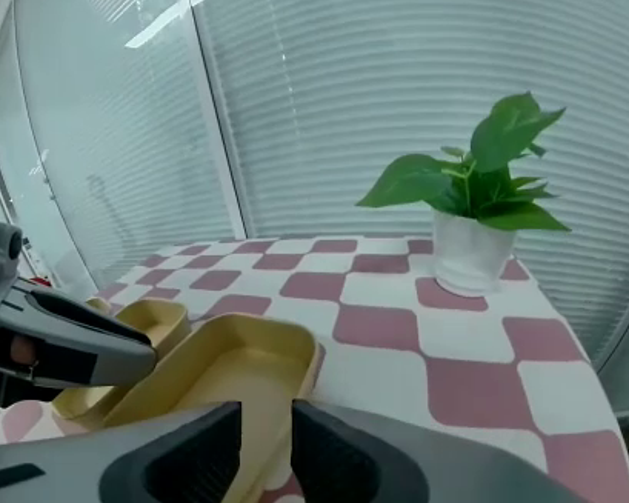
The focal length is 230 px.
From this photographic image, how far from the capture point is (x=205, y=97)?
0.421 metres

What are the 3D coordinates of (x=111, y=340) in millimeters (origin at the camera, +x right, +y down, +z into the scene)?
(-111, 47, 91)

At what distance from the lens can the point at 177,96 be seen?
0.456 metres

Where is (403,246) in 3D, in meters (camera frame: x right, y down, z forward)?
(0.153, -0.010, 0.399)

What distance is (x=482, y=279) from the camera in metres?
0.237

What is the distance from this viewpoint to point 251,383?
0.522 feet

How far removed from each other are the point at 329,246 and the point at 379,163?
182 millimetres

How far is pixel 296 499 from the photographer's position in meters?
0.090

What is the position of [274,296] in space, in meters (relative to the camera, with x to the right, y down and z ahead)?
(-0.052, 0.059, 0.299)

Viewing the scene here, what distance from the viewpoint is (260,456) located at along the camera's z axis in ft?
0.371

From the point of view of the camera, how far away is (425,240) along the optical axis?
16.30 inches

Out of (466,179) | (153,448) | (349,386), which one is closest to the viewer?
(153,448)

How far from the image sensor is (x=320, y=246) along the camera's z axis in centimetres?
43.8

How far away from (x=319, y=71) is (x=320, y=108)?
0.070 meters

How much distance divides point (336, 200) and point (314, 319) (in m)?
0.300

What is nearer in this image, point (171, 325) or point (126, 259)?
point (171, 325)

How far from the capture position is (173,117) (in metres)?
0.483

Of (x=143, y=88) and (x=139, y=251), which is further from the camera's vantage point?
(x=139, y=251)

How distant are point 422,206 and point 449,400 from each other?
368 mm

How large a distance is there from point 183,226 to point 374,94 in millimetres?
576

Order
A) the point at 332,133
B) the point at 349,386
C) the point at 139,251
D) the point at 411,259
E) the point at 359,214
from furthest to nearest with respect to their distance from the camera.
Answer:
the point at 139,251 → the point at 359,214 → the point at 332,133 → the point at 411,259 → the point at 349,386

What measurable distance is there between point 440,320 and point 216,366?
225 mm

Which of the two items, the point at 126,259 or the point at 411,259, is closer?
the point at 411,259
